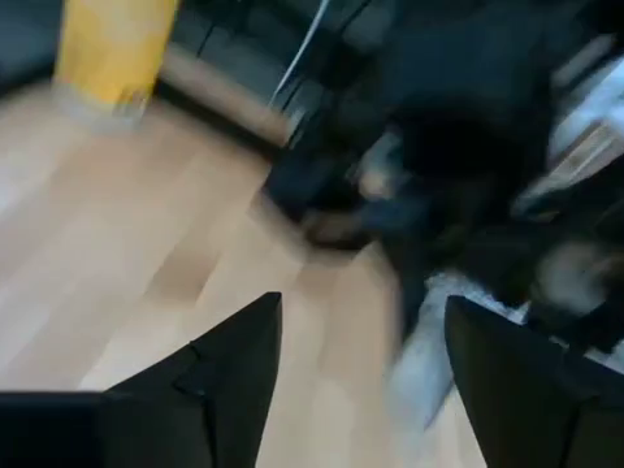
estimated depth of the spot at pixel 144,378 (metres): 0.063
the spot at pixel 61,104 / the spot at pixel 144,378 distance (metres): 0.565
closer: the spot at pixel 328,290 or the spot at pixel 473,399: spot at pixel 473,399
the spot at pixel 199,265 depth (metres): 0.454
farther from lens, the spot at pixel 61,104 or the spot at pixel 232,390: spot at pixel 61,104
